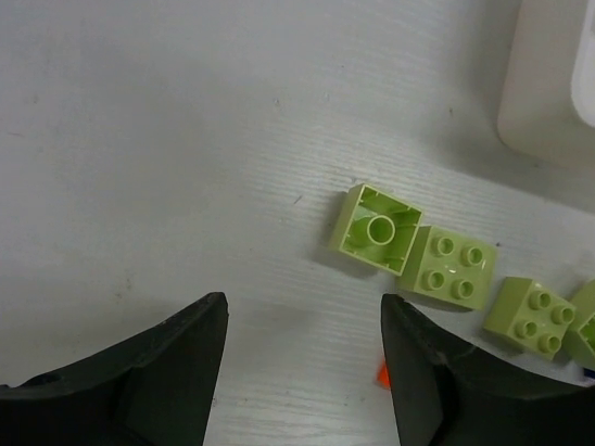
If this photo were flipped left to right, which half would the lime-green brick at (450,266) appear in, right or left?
Left
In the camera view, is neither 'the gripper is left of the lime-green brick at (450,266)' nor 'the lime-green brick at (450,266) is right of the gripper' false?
Yes
